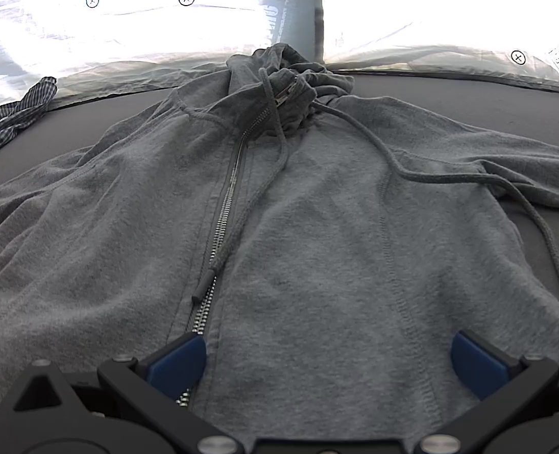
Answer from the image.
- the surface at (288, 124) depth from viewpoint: 330mm
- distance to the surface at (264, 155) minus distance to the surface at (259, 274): 123mm
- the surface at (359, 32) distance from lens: 540mm
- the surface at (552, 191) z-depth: 233mm
